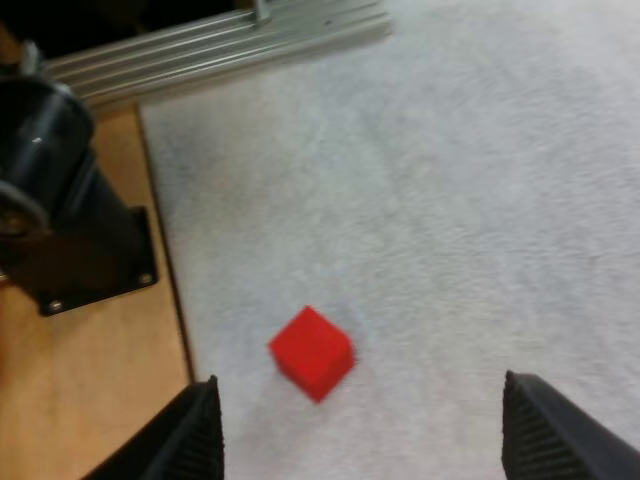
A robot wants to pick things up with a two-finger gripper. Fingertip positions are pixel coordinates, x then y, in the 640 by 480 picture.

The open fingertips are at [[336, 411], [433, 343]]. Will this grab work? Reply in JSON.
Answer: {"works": false, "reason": "slips"}

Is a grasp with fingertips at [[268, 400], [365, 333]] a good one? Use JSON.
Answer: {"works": true}

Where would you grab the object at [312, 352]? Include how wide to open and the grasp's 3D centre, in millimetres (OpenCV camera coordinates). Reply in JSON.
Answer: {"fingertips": [[257, 397], [369, 328]], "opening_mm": 88, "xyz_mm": [-8, 76, 407]}

